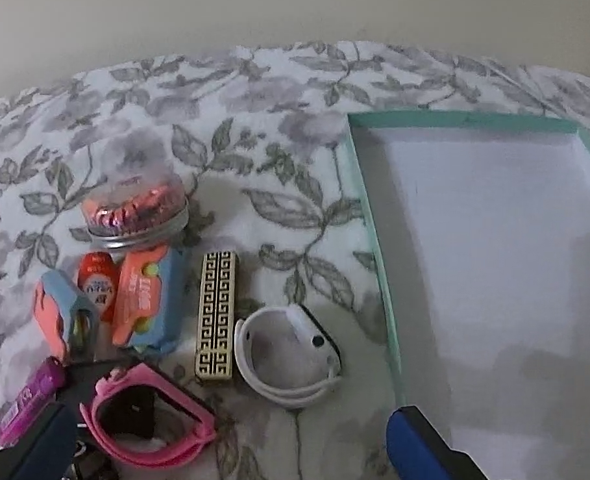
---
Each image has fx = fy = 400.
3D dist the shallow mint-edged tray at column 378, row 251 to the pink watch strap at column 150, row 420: 15.3 cm
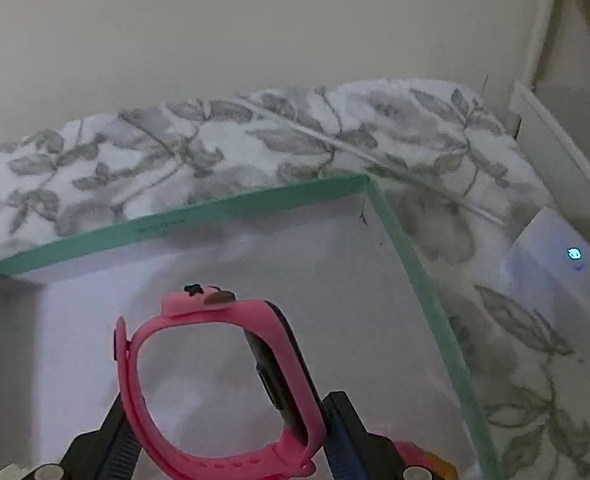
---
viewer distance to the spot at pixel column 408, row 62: 33.8 cm
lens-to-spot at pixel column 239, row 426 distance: 15.5 cm
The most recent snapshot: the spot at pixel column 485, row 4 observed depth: 29.7 cm
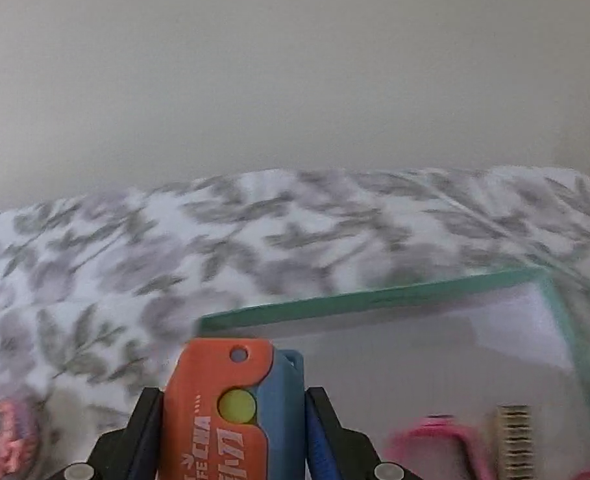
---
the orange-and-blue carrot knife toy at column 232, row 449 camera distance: 9.0 cm
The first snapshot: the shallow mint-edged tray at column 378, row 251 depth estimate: 21.6 cm
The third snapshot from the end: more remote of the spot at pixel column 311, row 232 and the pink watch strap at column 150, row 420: the spot at pixel column 311, row 232
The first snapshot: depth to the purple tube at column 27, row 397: 17.0 cm
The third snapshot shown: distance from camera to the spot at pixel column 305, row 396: 11.0 cm
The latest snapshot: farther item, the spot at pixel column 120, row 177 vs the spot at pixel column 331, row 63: the spot at pixel column 120, row 177
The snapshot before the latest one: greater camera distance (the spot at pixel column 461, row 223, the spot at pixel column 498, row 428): the spot at pixel column 461, row 223
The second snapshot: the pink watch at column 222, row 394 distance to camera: 16.3 cm
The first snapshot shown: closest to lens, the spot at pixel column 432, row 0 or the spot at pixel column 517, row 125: the spot at pixel column 517, row 125
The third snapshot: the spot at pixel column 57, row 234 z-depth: 33.9 cm
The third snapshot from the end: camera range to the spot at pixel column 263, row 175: 29.0 cm
